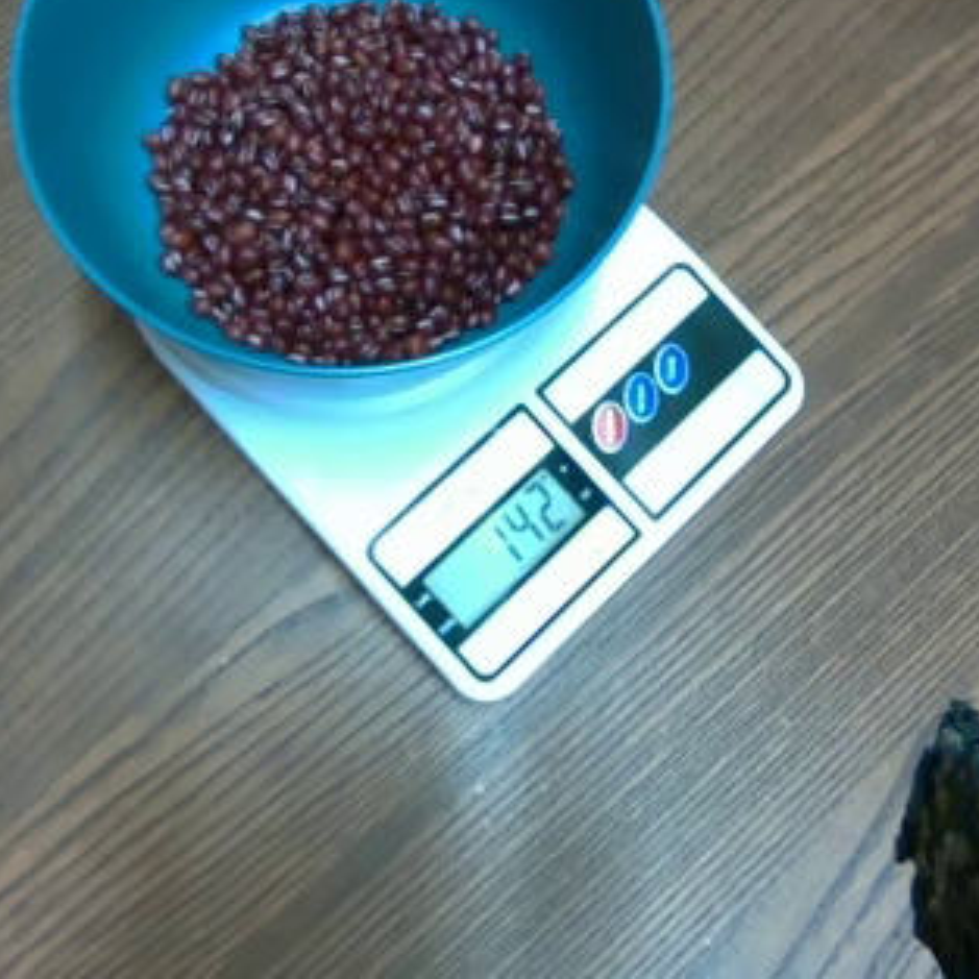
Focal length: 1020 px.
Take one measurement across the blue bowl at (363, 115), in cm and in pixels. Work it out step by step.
True size ≈ 16.3 cm
Opposite edges: (14, 115), (667, 115)
Apparent size = 667 − 14 = 653 px
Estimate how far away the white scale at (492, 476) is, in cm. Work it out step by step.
True size ≈ 15.0 cm
Opposite edges: (313, 527), (655, 216)
Apparent size = √((655 − 313)² + (527 − 216)²) = 462 px
Distance from the camera = focal length × true size / apparent size = 1020 × 15.0 / 462 = 33.1 cm
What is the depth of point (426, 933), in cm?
29.6
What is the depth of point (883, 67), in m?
0.382
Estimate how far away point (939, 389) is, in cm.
34.9
